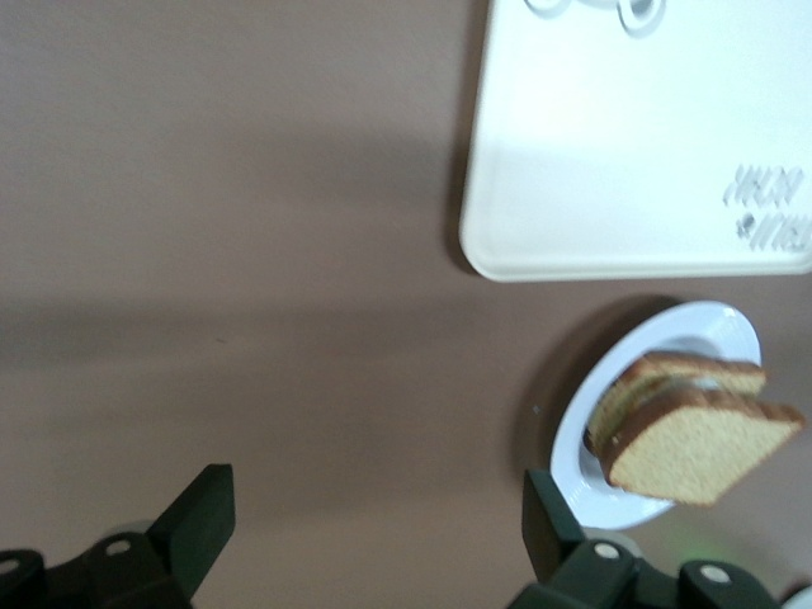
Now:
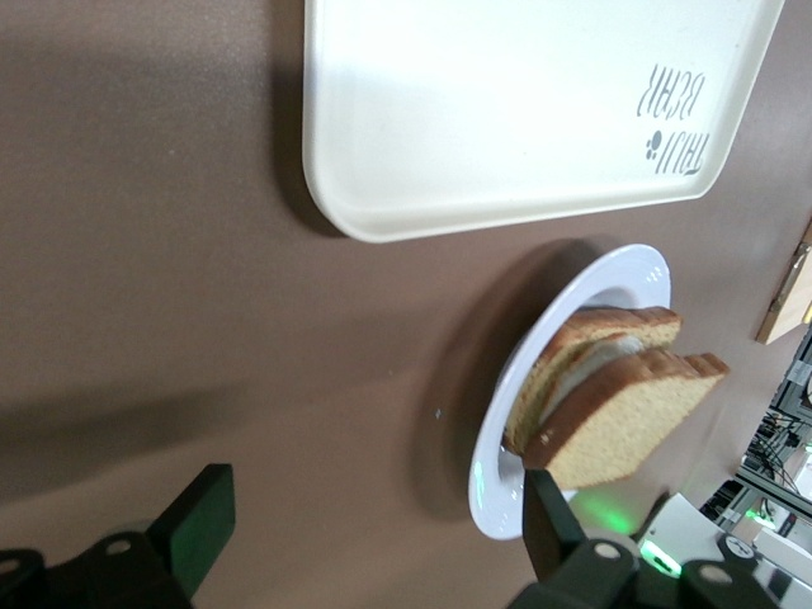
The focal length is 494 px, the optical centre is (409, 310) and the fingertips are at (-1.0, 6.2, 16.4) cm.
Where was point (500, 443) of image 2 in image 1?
[581, 442]
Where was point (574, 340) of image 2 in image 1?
[650, 371]
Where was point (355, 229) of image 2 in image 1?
[485, 270]
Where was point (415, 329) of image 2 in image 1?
[522, 343]
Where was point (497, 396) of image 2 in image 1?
[576, 401]
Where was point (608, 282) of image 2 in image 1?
[688, 330]
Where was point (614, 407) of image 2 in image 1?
[673, 424]
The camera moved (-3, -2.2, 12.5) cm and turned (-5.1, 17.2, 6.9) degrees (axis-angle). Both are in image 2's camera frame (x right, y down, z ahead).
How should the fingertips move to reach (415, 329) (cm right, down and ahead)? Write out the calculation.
In image 1: (522, 343)
Lens distortion: small
With the camera's turn undone = (522, 343) rotated by (5.1, -17.2, -6.9) degrees = (372, 294)
Parallax in x = 372 − 415 = -43 px
Pixels from centre = 372 − 409 = -37 px
Depth = (focal length × move right − pixels from centre × move ahead) / parallax = (494 × (-3) − (-37) × 12.5) / (-43) = (-1482 − (-462.5)) / (-43) = -1019.5 / (-43) = 23.7 cm
Right of the camera = (x − centre x) × depth / focal length = (415 − 409) × 23.7 / 494 = 0.3 cm
Down from the camera = (y − centre y) × depth / focal length = (329 − 310) × 23.7 / 494 = 0.9 cm
Offset = (right, down, depth) − fingertips = (0.3, 0.9, 23.7) − (-1.0, 6.2, 16.4) = (1.3, -5.3, 7.3) cm
Would closing now pinch that exact spot? no
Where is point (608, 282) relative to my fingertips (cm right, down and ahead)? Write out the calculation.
In image 1: (688, 330)
Lens distortion: small
With the camera's turn undone = (688, 330) rotated by (5.1, -17.2, -6.9) degrees = (515, 264)
Parallax in x = 515 − 608 = -93 px
Pixels from centre = 515 − 409 = 106 px
Depth = (focal length × move right − pixels from centre × move ahead) / parallax = (494 × (-3) − 106 × 12.5) / (-93) = (-1482 − 1325) / (-93) = -2807 / (-93) = 30.2 cm
Right of the camera = (x − centre x) × depth / focal length = (608 − 409) × 30.2 / 494 = 12.2 cm
Down from the camera = (y − centre y) × depth / focal length = (282 − 310) × 30.2 / 494 = -1.7 cm
Offset = (right, down, depth) − fingertips = (12.2, -1.7, 30.2) − (-1.0, 6.2, 16.4) = (13.2, -7.9, 13.8) cm
Would closing now pinch that exact spot? no
